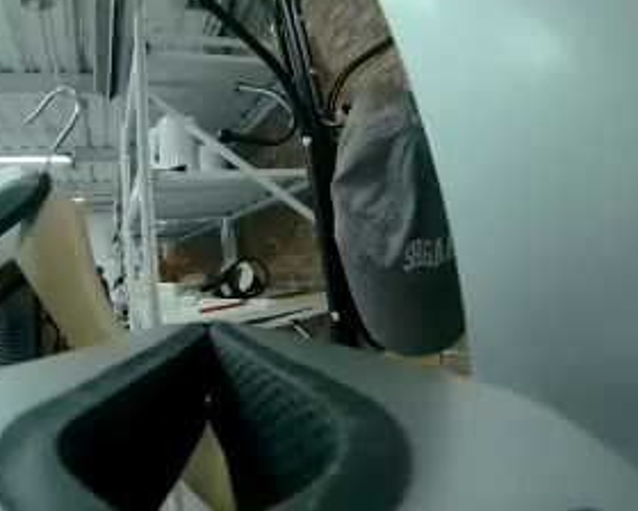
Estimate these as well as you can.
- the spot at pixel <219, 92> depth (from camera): 127.7 cm
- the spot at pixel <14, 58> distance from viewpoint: 163.9 cm
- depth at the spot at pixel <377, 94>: 35.4 cm
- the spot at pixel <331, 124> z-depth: 46.4 cm
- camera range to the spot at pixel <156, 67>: 96.2 cm
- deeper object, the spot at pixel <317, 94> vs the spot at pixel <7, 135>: The spot at pixel <7, 135>
